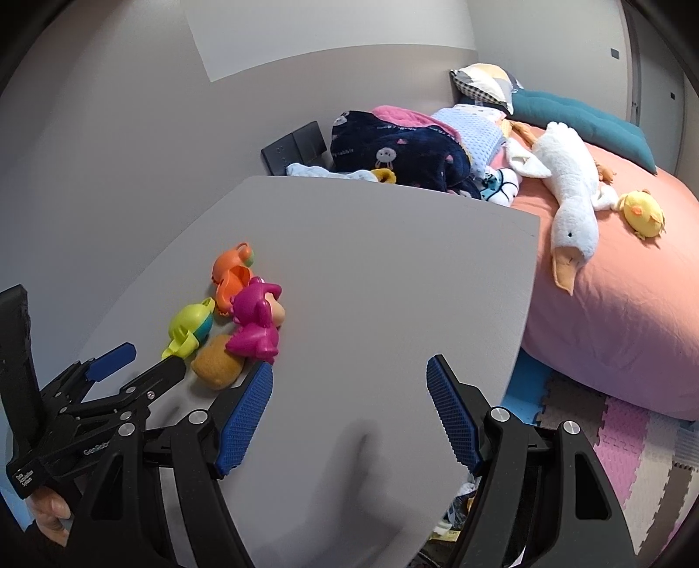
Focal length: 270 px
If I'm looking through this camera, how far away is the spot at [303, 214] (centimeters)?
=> 31.9
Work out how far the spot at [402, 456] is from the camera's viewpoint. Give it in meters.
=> 0.132
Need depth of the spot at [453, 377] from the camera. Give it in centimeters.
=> 9.5
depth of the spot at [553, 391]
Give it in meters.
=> 0.703
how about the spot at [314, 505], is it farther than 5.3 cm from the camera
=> yep
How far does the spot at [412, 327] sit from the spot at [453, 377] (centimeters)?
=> 9.1
